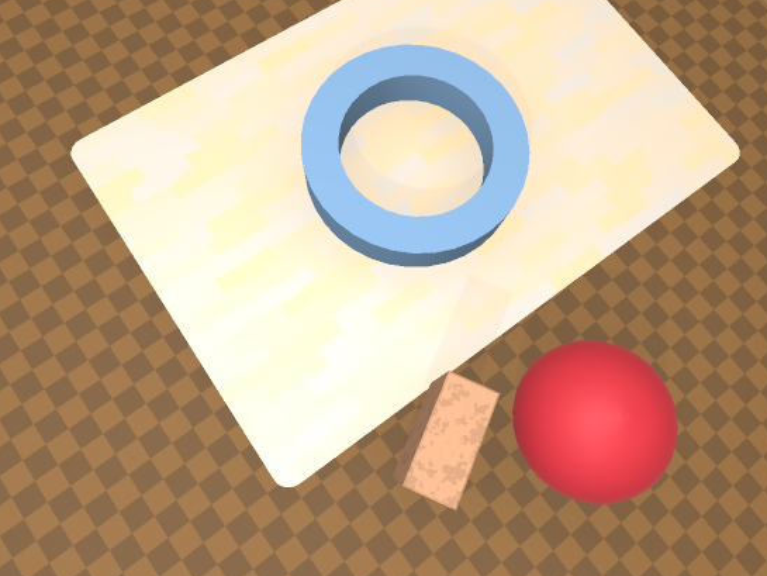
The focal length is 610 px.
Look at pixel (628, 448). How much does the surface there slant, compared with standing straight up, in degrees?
About 68 deg.
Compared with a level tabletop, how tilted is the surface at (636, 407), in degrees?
About 10 deg.
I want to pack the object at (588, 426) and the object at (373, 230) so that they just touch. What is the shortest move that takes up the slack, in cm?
About 6.0 cm.
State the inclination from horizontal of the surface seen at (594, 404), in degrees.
About 22 deg.
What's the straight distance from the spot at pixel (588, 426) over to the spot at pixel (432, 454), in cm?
About 5.9 cm.
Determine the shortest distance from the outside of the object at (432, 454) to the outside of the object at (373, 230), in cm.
About 5.7 cm.
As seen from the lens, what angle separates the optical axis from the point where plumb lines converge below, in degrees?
About 14 deg.
